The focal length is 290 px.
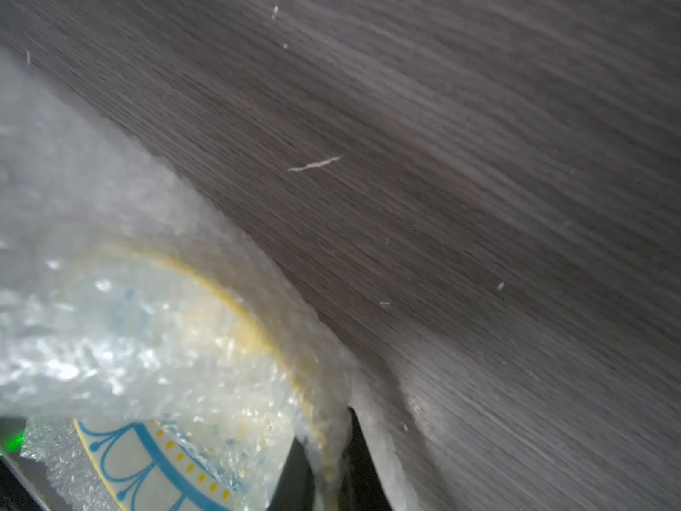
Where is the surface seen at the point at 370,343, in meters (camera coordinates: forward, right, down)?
(0.123, 0.013, 0.035)

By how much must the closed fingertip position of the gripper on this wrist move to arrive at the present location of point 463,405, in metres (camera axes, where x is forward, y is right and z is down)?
(0.021, 0.050, 0.005)

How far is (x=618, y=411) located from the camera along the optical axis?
98mm

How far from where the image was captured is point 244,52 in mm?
114

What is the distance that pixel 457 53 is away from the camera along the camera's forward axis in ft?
0.304

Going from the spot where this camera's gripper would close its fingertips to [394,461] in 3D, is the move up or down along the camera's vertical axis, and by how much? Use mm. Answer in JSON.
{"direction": "down", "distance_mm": 35}

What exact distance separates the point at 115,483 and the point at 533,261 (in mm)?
203

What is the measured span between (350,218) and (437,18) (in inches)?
2.63

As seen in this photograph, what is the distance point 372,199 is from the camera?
0.110 metres

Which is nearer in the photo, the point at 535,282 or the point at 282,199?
the point at 535,282

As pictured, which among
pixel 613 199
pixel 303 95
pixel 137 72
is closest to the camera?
pixel 613 199

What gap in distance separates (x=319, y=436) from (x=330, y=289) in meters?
0.058

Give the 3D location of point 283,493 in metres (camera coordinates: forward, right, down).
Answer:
(0.061, -0.012, 0.048)

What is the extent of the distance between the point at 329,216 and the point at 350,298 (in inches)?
1.32

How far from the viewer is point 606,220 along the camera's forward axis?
89 mm

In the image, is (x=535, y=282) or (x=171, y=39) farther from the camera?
(x=171, y=39)

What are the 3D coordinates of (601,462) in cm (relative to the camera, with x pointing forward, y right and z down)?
(10.3, 9.2, 6.8)

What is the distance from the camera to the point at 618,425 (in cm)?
9.9

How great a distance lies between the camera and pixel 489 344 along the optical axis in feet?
0.354

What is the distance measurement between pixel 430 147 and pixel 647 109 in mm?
58

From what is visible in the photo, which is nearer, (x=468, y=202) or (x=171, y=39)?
(x=468, y=202)

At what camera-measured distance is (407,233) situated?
0.357 ft

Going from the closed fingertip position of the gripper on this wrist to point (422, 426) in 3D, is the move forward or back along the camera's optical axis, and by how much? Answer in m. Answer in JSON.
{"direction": "forward", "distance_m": 0.028}

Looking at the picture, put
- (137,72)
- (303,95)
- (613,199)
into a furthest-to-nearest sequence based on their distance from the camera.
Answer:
(137,72) → (303,95) → (613,199)

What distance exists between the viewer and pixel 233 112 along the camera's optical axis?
0.121 meters

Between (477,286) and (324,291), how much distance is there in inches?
2.37

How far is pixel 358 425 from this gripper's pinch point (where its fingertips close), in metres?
0.014
